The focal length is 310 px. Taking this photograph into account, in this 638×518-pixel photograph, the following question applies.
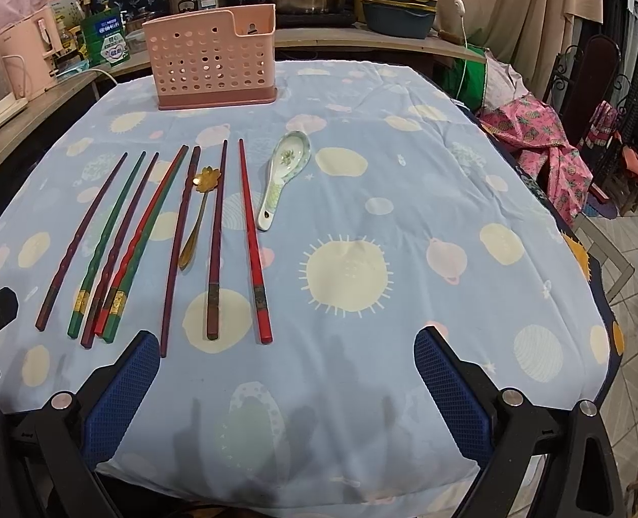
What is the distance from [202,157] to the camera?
31.1cm

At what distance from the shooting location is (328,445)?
0.15 metres

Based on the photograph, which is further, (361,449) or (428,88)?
(428,88)

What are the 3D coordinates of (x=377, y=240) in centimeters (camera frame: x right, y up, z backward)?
(4.5, 1.4, -24.2)

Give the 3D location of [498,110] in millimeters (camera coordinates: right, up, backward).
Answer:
(579, 453, -793)

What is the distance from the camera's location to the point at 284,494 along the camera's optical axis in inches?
5.21

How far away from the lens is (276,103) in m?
0.40

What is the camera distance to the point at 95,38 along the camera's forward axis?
53.2 centimetres

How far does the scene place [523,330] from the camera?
0.19 meters

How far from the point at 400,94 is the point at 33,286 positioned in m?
0.55

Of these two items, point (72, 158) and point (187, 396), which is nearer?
point (187, 396)

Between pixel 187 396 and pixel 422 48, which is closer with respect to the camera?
pixel 187 396

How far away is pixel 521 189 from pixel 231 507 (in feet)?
1.28

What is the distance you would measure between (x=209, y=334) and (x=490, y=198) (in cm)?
28.3

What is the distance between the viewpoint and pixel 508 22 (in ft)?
2.80

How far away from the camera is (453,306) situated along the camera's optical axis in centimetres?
20.8

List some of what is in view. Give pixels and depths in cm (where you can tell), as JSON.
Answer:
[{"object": "perforated pink plastic utensil basket", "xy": [214, 57], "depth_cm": 34.6}, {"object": "table", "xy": [464, 189], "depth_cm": 29.0}, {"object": "floor", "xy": [637, 240]}]

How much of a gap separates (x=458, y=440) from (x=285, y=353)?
12.4cm
